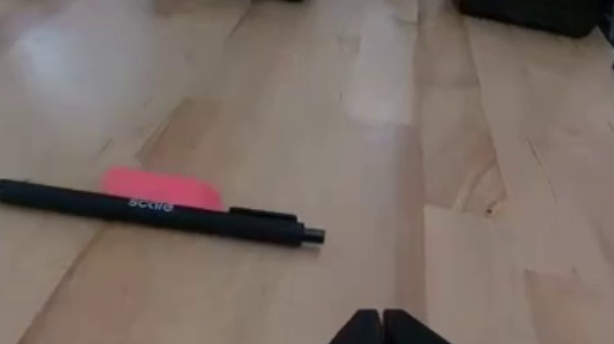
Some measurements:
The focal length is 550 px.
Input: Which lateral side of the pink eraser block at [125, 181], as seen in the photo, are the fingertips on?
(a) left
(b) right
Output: b
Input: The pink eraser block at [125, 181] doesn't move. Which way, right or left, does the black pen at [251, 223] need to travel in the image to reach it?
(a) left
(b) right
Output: a
